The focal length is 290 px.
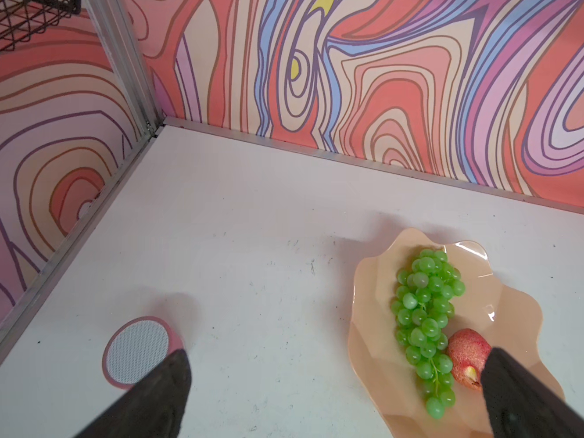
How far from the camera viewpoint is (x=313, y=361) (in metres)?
0.37

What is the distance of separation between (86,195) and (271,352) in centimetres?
38.2

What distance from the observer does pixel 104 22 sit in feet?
1.49

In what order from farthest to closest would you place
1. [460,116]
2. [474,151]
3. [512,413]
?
[474,151]
[460,116]
[512,413]

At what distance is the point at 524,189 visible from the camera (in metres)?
0.54

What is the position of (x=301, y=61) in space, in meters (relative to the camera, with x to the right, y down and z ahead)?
(0.017, -0.235, 0.459)

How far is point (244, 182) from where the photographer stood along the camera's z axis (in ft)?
1.66

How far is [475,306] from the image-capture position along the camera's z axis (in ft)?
1.25

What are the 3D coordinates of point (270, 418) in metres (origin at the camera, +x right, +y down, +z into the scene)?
(-0.021, 0.201, 0.339)

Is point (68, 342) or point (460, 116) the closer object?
point (68, 342)

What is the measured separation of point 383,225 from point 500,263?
0.652 ft

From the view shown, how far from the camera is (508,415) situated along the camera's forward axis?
7.7 cm

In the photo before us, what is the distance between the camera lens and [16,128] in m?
0.39

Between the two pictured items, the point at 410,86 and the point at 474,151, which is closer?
the point at 410,86

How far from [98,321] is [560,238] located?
716 mm

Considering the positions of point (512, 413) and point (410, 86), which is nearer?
point (512, 413)

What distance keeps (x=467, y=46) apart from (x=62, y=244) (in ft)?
2.15

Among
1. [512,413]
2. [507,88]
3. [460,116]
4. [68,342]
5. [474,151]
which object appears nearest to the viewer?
[512,413]

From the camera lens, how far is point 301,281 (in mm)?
419

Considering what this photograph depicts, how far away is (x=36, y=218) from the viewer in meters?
0.44

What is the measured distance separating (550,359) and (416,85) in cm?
41.9

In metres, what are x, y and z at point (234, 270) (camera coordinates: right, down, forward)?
(-0.075, 0.065, 0.425)

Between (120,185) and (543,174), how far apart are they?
75.0 cm
